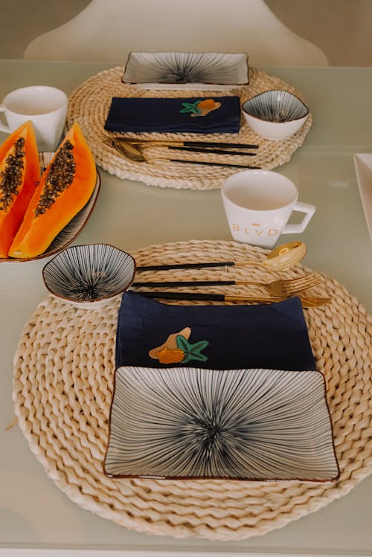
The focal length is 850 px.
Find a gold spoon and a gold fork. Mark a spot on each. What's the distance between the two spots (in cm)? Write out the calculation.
Gold spoon: pixel (270, 263), depth ~ 101.7 cm
Gold fork: pixel (270, 286), depth ~ 99.3 cm
Gap across the image ~ 2.7 cm
Depth gap = 101.7 - 99.3 = 2.4 cm
Straight-line distance = sqrt(gap across the image**2 + depth gap**2) = sqrt(2.7**2 + 2.4**2) = 3.6 cm
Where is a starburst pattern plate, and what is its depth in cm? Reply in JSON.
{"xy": [220, 425], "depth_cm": 85.0}
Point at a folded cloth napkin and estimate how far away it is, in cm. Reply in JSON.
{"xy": [213, 335], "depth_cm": 93.1}
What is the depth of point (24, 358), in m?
0.919
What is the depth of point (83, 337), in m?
0.942
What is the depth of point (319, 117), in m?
1.318
